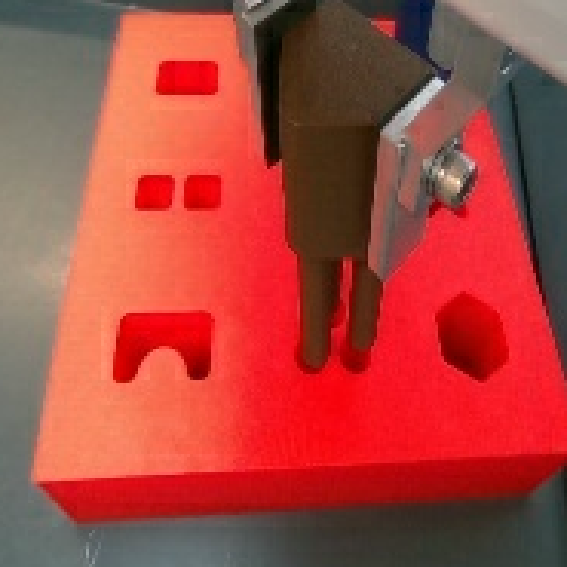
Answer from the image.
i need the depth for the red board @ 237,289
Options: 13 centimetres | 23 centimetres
23 centimetres
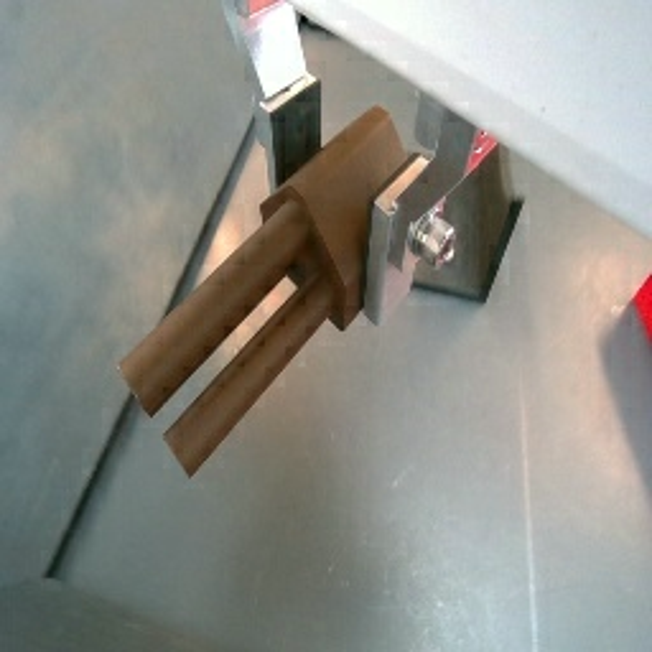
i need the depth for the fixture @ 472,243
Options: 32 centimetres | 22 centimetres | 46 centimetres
32 centimetres
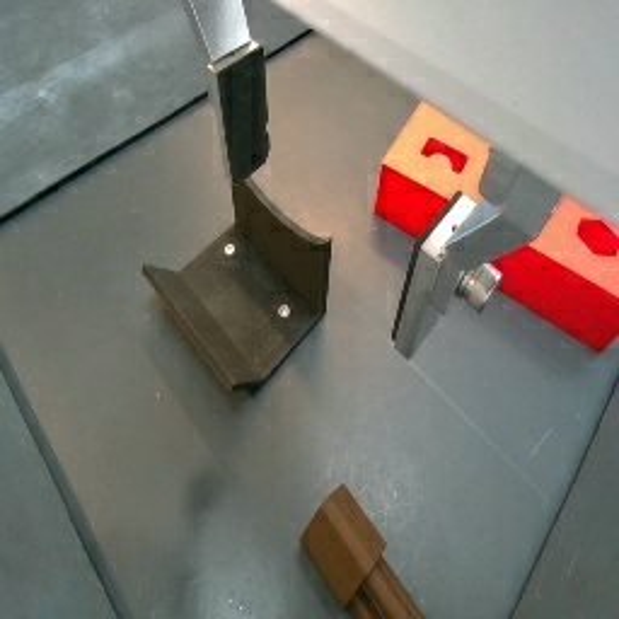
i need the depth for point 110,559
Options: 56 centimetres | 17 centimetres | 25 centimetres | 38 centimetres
25 centimetres
